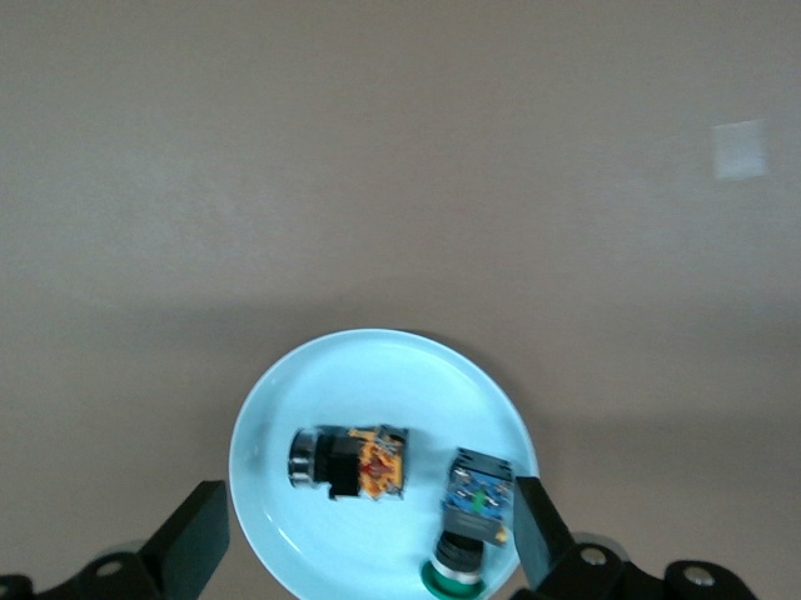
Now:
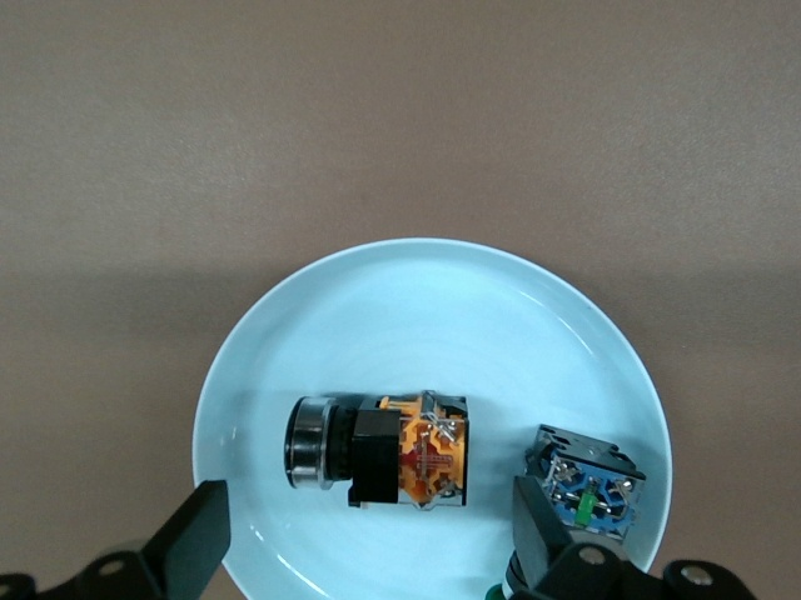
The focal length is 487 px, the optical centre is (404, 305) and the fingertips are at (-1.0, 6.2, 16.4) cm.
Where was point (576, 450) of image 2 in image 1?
[475, 464]
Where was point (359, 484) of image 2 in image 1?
[335, 485]
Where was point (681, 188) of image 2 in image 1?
[538, 296]
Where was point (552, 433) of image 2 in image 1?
[463, 453]
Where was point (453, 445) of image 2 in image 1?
[394, 460]
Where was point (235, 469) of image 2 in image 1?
[257, 475]
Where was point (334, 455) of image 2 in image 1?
[319, 466]
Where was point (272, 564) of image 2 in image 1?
[277, 538]
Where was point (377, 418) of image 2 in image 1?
[346, 442]
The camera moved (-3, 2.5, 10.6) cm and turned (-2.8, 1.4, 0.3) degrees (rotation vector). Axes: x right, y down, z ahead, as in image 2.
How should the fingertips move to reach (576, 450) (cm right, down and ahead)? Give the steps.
Match in image 1: (475, 464)
Lens distortion: small
Corrected for the turn = (475, 464) rotated by (2.8, -1.4, -0.3) degrees = (463, 437)
Shift in x = 463 − 576 = -113 px
Pixels from centre = 463 − 404 = 59 px
Depth = (focal length × move right − pixels from centre × move ahead) / shift = (487 × (-3) − 59 × 10.6) / (-113) = (-1461 − 625.4) / (-113) = -2086.4 / (-113) = 18.5 cm
Right of the camera = (x − centre x) × depth / focal length = (576 − 404) × 18.5 / 487 = 6.5 cm
Down from the camera = (y − centre y) × depth / focal length = (450 − 305) × 18.5 / 487 = 5.5 cm
From the fingertips = (right, down, depth) − fingertips = (6.5, 5.5, 18.5) − (-1.0, 6.2, 16.4) = (7.5, -0.7, 2.1) cm
Would closing now pinch that exact spot? no
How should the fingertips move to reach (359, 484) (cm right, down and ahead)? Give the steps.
Match in image 1: (335, 485)
Lens distortion: small
Corrected for the turn = (335, 485) rotated by (2.8, -1.4, -0.3) degrees = (325, 459)
Shift in x = 325 − 359 = -34 px
Pixels from centre = 325 − 404 = -79 px
Depth = (focal length × move right − pixels from centre × move ahead) / shift = (487 × (-3) − (-79) × 10.6) / (-34) = (-1461 − (-837.4)) / (-34) = -623.6 / (-34) = 18.3 cm
Right of the camera = (x − centre x) × depth / focal length = (359 − 404) × 18.3 / 487 = -1.7 cm
Down from the camera = (y − centre y) × depth / focal length = (484 − 305) × 18.3 / 487 = 6.7 cm
From the fingertips = (right, down, depth) − fingertips = (-1.7, 6.7, 18.3) − (-1.0, 6.2, 16.4) = (-0.7, 0.5, 1.9) cm
Would closing now pinch that exact spot? no
